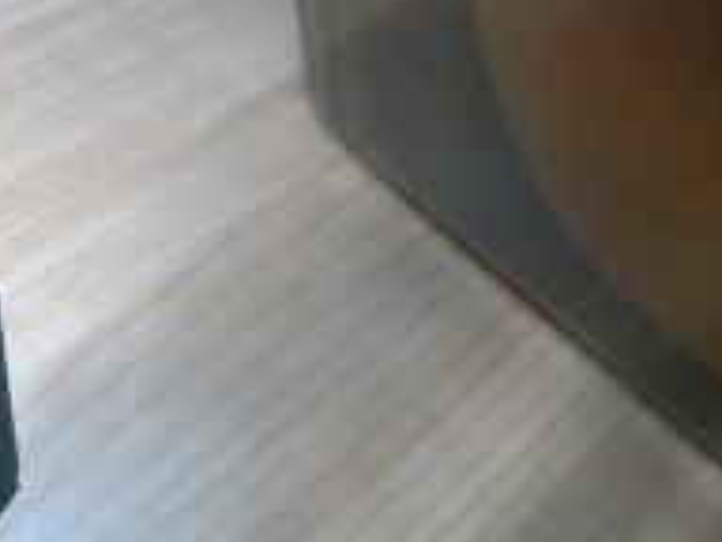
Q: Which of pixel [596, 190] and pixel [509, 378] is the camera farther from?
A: Pixel [509, 378], it's more distant.
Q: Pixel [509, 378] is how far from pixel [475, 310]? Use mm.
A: Roughly 15 mm.
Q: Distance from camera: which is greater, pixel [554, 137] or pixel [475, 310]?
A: That would be pixel [475, 310].
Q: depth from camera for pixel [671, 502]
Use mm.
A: I'd estimate 143 mm.
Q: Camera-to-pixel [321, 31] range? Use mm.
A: The depth is 163 mm.
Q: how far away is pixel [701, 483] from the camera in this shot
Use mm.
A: The depth is 145 mm.
